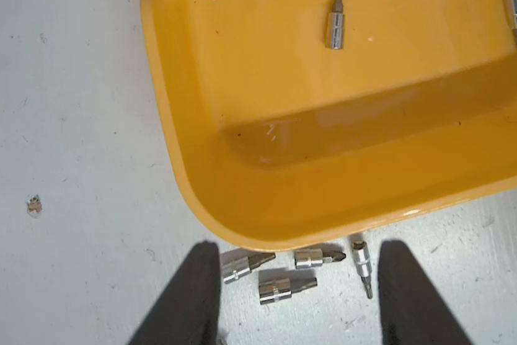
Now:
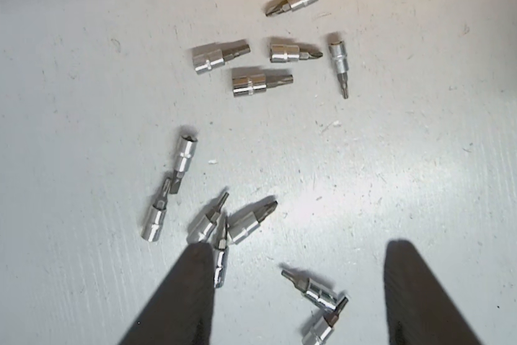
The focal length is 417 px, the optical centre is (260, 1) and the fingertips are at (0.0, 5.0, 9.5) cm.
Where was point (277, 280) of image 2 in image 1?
out of view
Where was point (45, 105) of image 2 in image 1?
[88, 313]
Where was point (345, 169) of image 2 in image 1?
out of view
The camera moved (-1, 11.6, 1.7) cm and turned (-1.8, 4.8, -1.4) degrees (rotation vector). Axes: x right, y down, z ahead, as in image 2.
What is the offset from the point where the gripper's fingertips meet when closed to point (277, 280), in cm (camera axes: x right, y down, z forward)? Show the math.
In image 1: out of view, so can't triangulate
Depth by eye ~ 26.3 cm
Right of the camera ~ 1.0 cm
Down from the camera ~ 16.5 cm
From the fingertips = (right, down, depth) - fingertips = (1.0, 16.5, 26.3) - (0.0, 5.0, 9.5) = (1.0, 11.5, 16.8) cm
Would the fingertips close on that exact spot? no
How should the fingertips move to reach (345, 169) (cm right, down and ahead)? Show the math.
In image 1: out of view, so can't triangulate
Depth by eye ~ 27.0 cm
Right of the camera ~ 5.5 cm
Down from the camera ~ 10.1 cm
From the fingertips = (right, down, depth) - fingertips = (5.5, 10.1, 27.0) - (0.0, 5.0, 9.5) = (5.5, 5.1, 17.5) cm
Would the fingertips close on that exact spot? no
